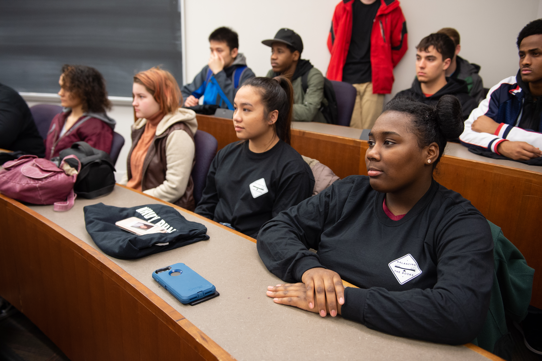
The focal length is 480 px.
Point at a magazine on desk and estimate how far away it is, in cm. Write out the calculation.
Position in the image: (139, 226)
Edge pixels: (115, 222), (167, 231)
Size in the image = √((167 - 115)² + (231 - 222)²) = 53 px
Actual size ≈ 15.6 cm
Depth = focal length · actual size / size in the image = 480 · 15.6 / 53 = 141.3 cm
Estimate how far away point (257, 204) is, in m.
1.719
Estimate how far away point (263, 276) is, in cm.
121.0
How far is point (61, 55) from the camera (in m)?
3.778
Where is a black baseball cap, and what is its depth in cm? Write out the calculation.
Position in the image: (287, 39)
Edge pixels: (262, 41), (302, 41)
Size in the image = 302 - 262 = 40 px
Actual size ≈ 23.3 cm
Depth = focal length · actual size / size in the image = 480 · 23.3 / 40 = 279.6 cm
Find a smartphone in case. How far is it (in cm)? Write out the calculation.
Position in the image: (185, 284)
Edge pixels: (154, 271), (215, 296)
Size in the image = √((215 - 154)² + (296 - 271)²) = 66 px
Actual size ≈ 15.5 cm
Depth = focal length · actual size / size in the image = 480 · 15.5 / 66 = 112.7 cm
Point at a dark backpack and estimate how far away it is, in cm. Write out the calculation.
Position in the image: (91, 170)
Edge pixels: (76, 141), (104, 194)
Size in the image = √((104 - 76)² + (194 - 141)²) = 60 px
Actual size ≈ 22.4 cm
Depth = focal length · actual size / size in the image = 480 · 22.4 / 60 = 179.2 cm
